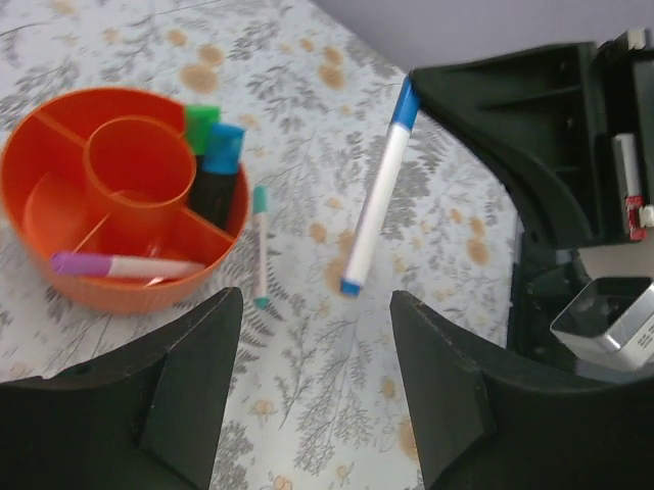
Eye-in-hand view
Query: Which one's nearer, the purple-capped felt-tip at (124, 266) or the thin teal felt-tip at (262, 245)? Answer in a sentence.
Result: In the depth comparison of the purple-capped felt-tip at (124, 266) and the thin teal felt-tip at (262, 245), the closer one is the purple-capped felt-tip.
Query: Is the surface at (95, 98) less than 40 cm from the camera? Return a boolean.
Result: true
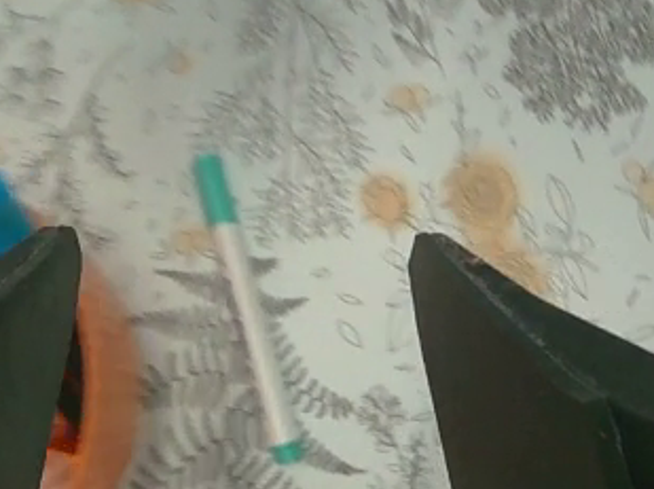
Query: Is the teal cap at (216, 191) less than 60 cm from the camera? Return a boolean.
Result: true
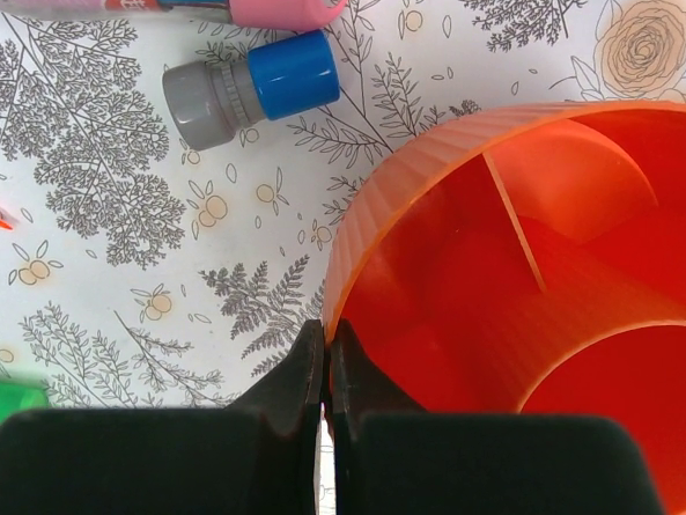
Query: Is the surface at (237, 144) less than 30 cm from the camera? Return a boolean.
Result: true
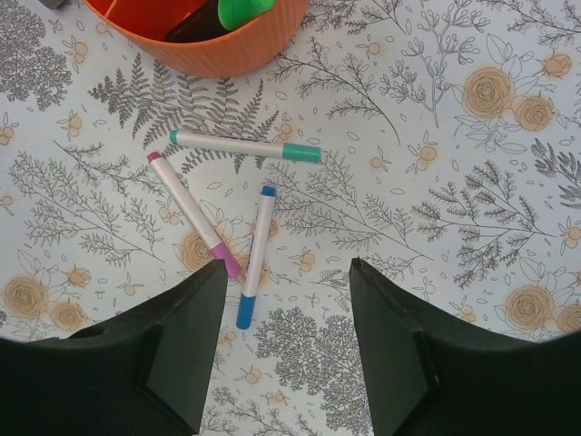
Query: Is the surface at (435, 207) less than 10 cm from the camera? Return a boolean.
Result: false
